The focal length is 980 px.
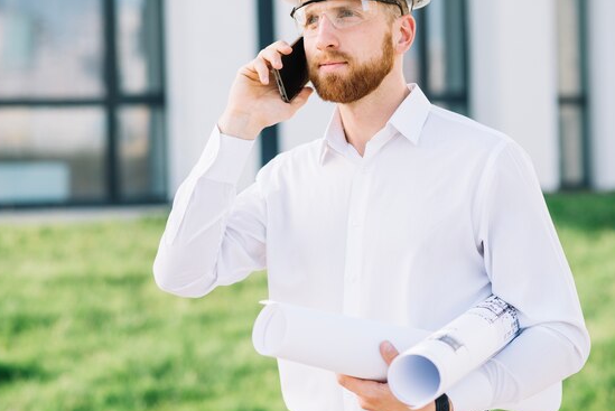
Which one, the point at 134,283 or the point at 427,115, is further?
the point at 134,283

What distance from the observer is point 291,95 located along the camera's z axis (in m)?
2.33

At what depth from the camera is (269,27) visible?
4.32 meters

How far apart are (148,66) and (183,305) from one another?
4113mm

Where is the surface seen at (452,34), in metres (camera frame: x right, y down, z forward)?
(1.55, -1.83, 10.46)

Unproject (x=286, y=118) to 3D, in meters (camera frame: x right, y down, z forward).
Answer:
(-0.05, -0.21, 2.35)

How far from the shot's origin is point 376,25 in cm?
217

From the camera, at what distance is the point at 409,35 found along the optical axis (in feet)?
7.46

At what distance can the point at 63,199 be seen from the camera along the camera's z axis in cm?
935

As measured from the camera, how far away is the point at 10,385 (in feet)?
16.7

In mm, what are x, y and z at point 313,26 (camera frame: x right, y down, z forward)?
(13, -403, 2199)

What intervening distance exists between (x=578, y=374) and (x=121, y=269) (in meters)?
2.98

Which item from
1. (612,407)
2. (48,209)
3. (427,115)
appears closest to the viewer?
(427,115)

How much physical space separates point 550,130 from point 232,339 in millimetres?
5706

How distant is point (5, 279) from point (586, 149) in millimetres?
7812

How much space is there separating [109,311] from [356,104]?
12.8ft

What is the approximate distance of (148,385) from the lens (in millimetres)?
5034

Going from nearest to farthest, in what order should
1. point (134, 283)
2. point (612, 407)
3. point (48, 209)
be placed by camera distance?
point (612, 407)
point (134, 283)
point (48, 209)

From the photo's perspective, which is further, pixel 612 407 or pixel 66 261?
pixel 66 261

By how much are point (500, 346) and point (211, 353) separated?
143 inches

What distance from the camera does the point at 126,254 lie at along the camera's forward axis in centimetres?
684

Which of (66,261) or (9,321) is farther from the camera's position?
(66,261)

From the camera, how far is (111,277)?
6.31m
